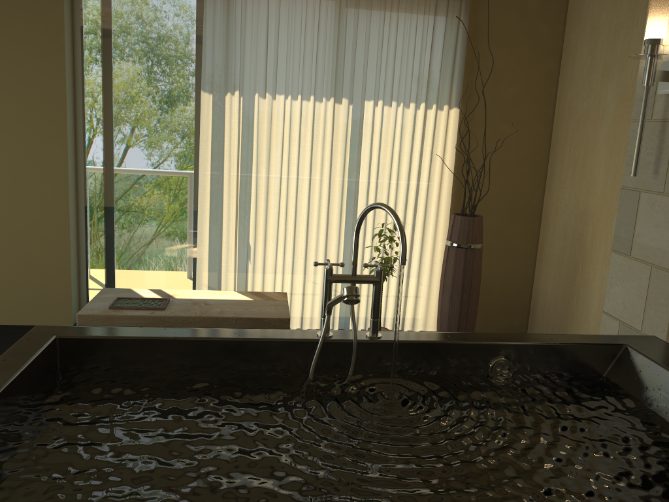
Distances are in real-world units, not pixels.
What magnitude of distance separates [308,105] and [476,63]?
3.91 ft

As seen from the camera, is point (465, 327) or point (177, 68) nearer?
point (465, 327)

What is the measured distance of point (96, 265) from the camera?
13.4 ft

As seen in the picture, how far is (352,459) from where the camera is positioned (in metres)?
1.40

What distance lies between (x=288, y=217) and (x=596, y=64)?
2184mm

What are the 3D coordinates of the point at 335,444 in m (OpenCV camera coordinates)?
(0.00, 0.51, 1.45)

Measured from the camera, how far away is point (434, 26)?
3837mm

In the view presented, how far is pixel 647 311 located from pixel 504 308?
5.91ft

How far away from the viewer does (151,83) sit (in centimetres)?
390

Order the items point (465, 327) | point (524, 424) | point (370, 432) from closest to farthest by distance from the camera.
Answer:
point (370, 432)
point (524, 424)
point (465, 327)

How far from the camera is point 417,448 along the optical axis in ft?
4.80

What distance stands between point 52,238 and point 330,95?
2.08 meters

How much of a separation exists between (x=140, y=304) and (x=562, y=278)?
106 inches

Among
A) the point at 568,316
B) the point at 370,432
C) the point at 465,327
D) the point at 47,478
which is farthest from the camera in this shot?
the point at 568,316

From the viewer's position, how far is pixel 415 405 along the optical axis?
1.69 meters

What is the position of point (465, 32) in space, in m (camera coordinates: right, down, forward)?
(0.88, -1.40, 3.87)

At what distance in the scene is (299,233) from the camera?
13.1 feet

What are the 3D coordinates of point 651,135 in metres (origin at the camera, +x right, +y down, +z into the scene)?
(1.40, -0.47, 2.55)

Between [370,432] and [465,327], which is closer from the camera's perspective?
[370,432]

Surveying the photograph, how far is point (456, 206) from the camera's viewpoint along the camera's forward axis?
163 inches

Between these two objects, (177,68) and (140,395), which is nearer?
(140,395)

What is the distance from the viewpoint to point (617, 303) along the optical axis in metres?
2.75

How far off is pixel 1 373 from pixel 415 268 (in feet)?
9.95
